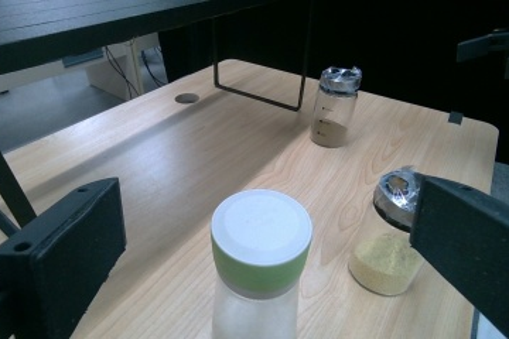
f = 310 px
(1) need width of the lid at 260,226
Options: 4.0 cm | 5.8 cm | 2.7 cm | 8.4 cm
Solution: 5.8 cm
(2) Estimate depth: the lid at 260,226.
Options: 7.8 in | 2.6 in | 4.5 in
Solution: 7.8 in
